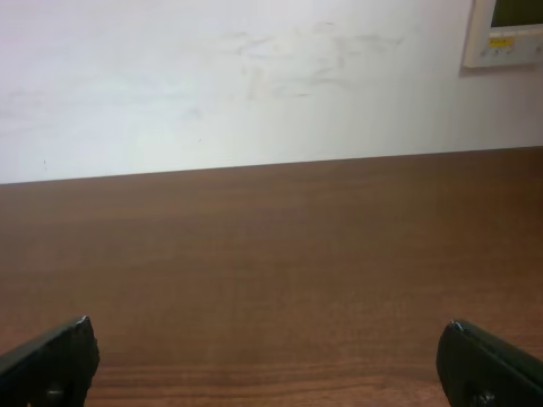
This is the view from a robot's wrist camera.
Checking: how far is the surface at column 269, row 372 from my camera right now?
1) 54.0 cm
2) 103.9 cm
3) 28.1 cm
3) 28.1 cm
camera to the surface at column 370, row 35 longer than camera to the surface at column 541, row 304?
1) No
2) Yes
2) Yes
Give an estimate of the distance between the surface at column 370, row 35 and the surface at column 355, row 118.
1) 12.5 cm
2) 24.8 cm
1) 12.5 cm
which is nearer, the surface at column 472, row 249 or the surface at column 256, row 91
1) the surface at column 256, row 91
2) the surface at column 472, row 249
2) the surface at column 472, row 249
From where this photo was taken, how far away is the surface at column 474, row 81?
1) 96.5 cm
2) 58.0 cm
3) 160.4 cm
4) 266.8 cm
2) 58.0 cm
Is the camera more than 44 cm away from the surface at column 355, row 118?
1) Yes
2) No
1) Yes
